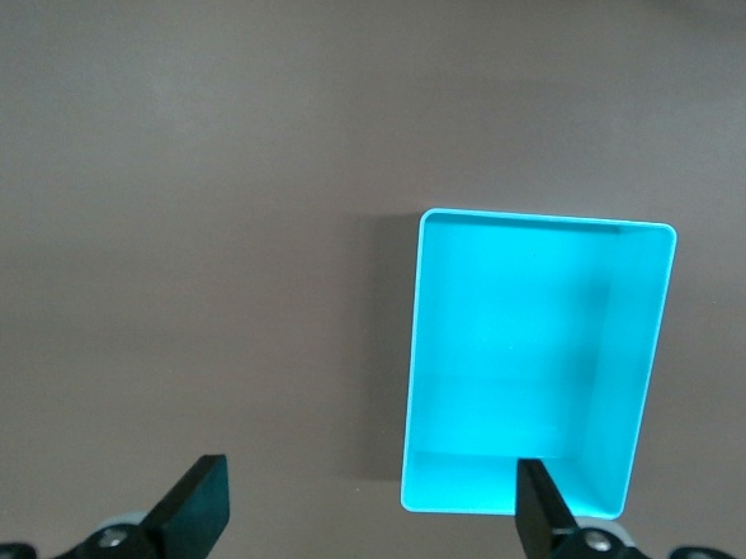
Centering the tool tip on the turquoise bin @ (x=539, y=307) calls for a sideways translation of 0.167 m to the right.
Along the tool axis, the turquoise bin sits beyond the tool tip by 0.409 m.
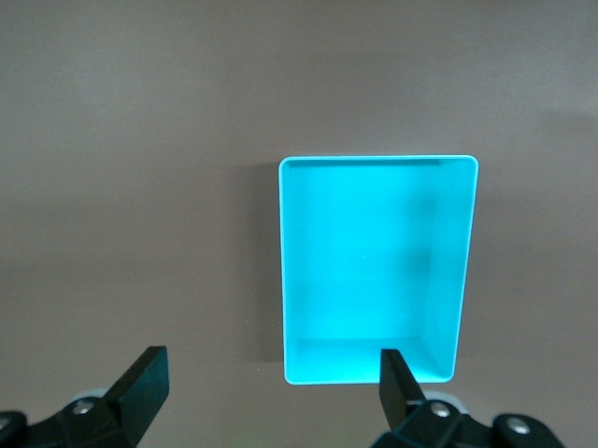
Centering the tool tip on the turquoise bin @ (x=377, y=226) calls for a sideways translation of 0.130 m to the right.
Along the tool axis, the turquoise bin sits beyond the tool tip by 0.393 m.
